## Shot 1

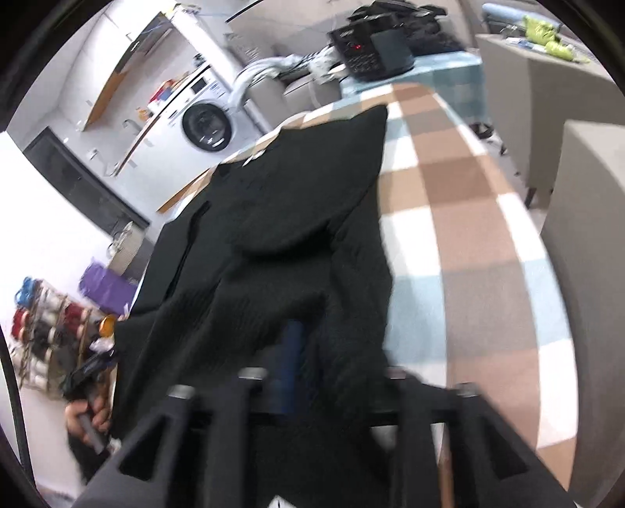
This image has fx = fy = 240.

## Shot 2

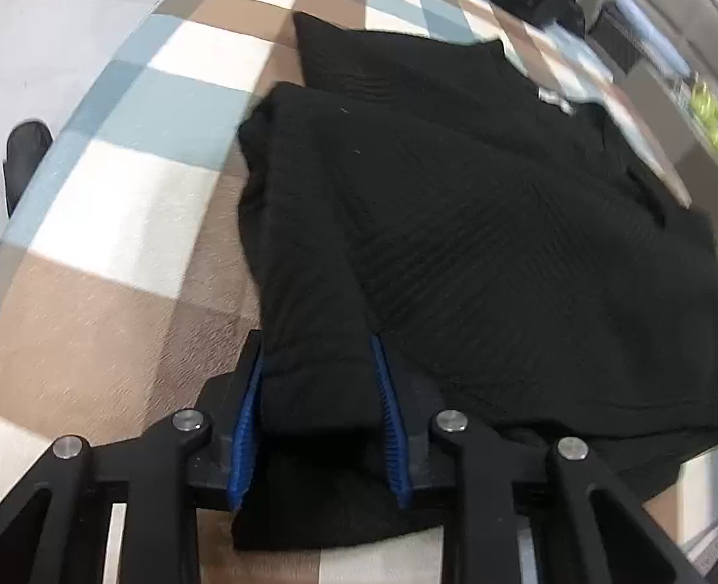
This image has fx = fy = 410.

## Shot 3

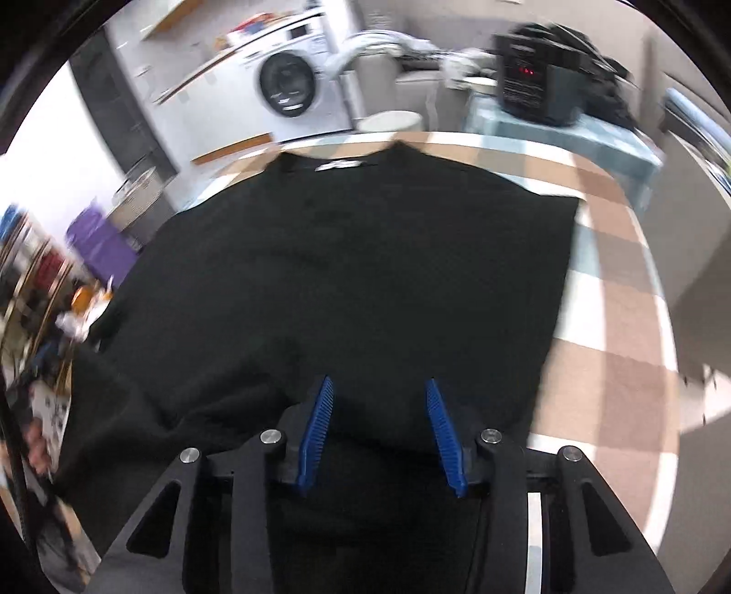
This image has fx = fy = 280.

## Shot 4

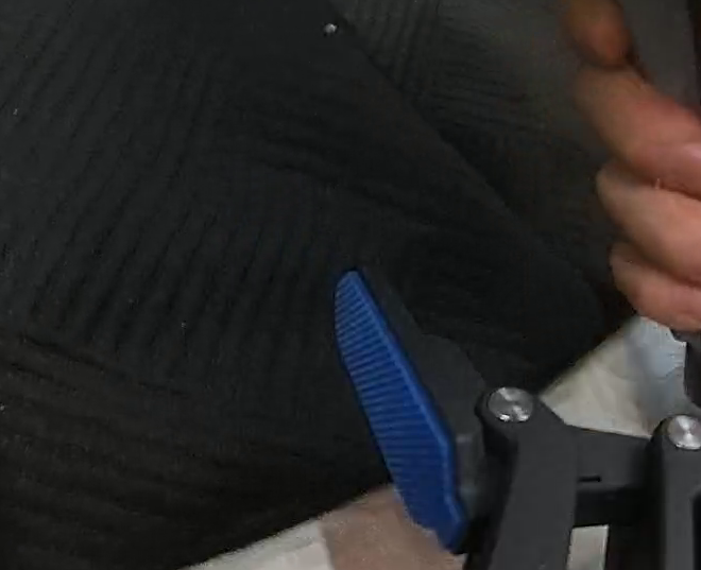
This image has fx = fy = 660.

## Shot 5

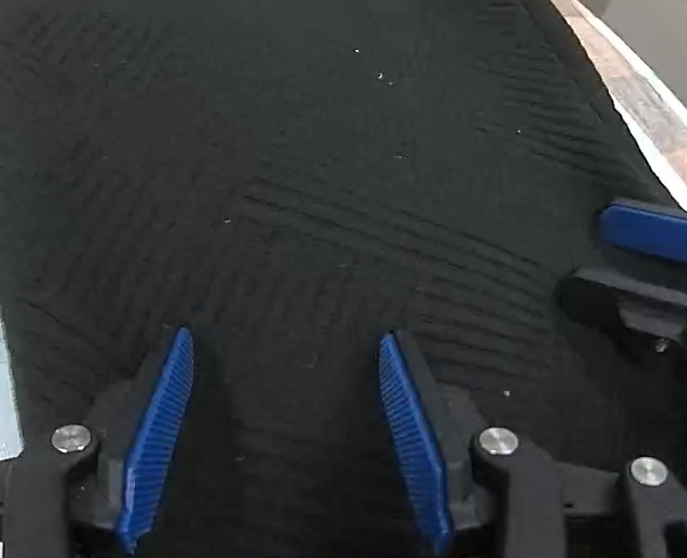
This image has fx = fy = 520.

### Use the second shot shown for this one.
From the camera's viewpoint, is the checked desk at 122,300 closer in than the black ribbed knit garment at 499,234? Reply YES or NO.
YES.

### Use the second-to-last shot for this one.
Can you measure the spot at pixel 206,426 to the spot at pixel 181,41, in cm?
They're about 9.9 centimeters apart.

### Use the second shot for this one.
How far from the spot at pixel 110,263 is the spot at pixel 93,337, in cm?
~3.0 centimeters

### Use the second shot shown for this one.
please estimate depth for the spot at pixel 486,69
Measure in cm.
Depth: 28.9 centimeters.

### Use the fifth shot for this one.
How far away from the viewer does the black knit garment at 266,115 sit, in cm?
It's about 17.1 centimeters away.

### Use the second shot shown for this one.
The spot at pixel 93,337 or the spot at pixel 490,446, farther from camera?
The spot at pixel 93,337 is further away.

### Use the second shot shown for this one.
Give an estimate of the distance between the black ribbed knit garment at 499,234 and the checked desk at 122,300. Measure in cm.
It comes to 16.2 centimeters.

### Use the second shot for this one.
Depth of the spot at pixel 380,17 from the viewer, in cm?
Close to 30.8 centimeters.

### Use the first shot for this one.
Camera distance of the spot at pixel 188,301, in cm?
Looks like 21.4 centimeters.

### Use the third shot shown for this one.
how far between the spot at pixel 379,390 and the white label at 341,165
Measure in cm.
Straight line: 28.8 centimeters.

